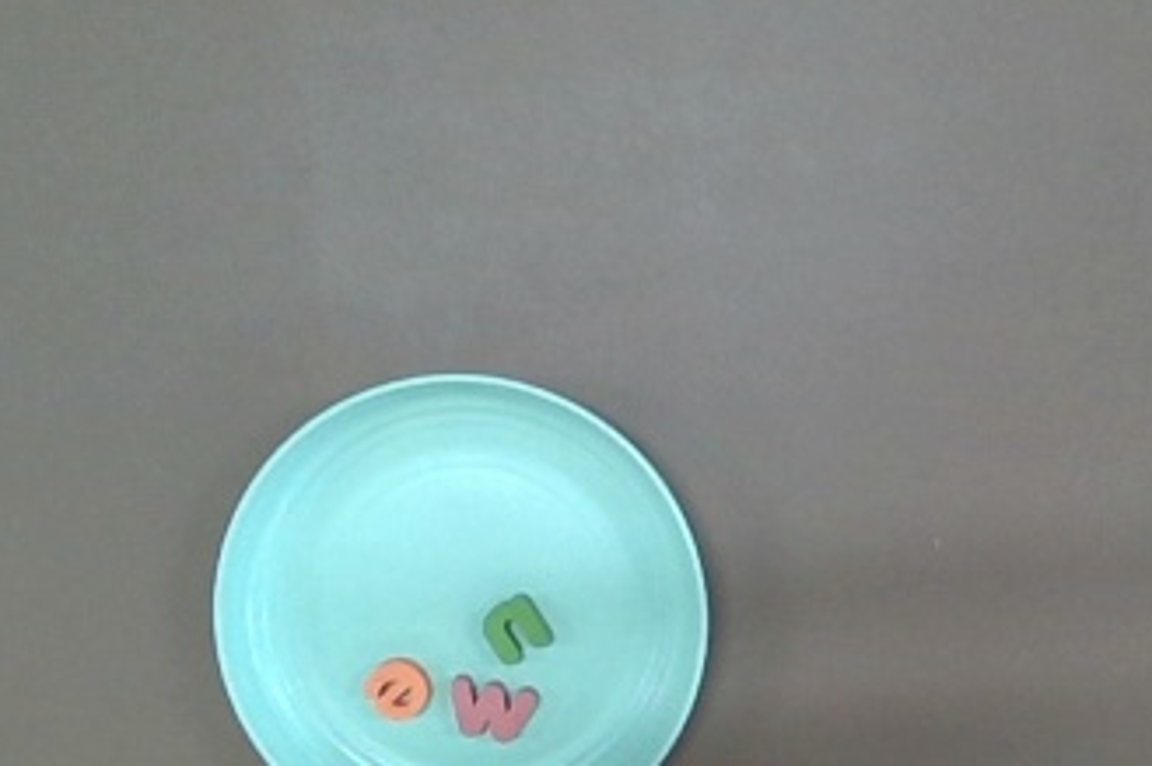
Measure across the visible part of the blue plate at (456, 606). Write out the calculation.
Physical span ≈ 19.7 cm
Opposite edges: (215, 615), (705, 615)
Apparent span = 705 - 215 = 490 px
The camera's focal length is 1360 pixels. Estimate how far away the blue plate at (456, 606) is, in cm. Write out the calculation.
Distance = focal length * physical span / apparent span = 1360 * 19.7 / 490 = 54.7 cm
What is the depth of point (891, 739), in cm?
57.3
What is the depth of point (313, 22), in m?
0.54
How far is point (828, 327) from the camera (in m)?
0.55
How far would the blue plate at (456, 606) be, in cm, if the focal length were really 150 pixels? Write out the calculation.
Distance = focal length * physical span / apparent span = 150 * 19.7 / 490 = 6.0 cm
